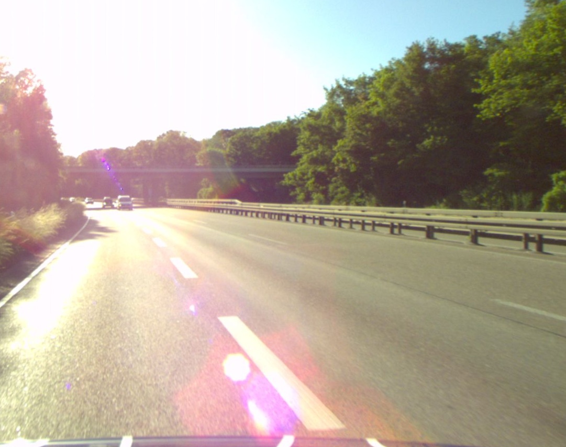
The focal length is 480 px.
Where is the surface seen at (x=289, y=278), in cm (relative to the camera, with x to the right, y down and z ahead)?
(0, 105, 967)

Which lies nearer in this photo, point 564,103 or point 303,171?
point 564,103

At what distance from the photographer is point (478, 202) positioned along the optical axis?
4078 cm

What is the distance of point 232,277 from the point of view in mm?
9714

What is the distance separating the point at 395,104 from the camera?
4949 centimetres

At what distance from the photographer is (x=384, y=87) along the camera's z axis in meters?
52.1

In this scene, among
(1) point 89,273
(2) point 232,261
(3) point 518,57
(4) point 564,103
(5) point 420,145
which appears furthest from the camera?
(5) point 420,145

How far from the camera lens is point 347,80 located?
62136 millimetres

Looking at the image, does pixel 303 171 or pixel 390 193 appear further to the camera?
pixel 303 171

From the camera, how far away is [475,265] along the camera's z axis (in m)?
11.6

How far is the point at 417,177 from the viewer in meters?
50.0

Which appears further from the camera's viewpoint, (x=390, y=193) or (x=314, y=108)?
(x=314, y=108)

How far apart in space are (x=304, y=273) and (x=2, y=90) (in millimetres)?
34586

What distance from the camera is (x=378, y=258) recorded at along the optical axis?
1268cm

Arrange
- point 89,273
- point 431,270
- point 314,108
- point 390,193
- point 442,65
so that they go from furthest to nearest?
point 314,108
point 390,193
point 442,65
point 431,270
point 89,273

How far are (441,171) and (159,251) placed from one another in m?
35.6

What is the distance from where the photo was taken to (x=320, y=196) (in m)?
63.5

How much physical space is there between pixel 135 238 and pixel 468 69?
37.1 meters

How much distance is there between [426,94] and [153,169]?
44.0m

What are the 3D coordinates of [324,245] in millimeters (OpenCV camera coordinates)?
(1005, 637, 15383)

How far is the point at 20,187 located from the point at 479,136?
123 ft

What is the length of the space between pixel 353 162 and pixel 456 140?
12085 millimetres

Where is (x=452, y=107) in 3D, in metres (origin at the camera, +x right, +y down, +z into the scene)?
(13.87, -10.51, 49.08)
